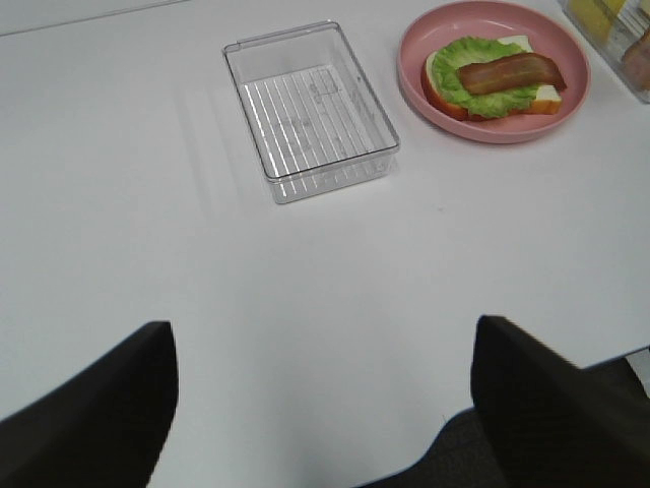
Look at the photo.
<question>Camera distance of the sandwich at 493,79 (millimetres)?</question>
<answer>The camera is 536 mm from the sandwich at 493,79.</answer>
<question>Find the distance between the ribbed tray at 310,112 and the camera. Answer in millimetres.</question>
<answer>556 mm, roughly.</answer>
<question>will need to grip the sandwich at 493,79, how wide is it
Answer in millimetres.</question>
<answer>Roughly 150 mm.</answer>
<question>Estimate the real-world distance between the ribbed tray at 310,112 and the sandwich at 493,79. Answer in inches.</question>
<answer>Roughly 7.8 in.</answer>
